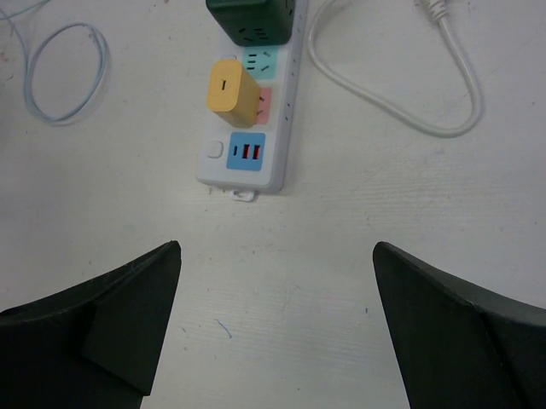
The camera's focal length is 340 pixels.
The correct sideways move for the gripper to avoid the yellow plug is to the right.
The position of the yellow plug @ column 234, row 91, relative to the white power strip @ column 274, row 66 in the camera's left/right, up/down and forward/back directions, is 3.0 cm to the left, 3.6 cm down and 3.7 cm back.
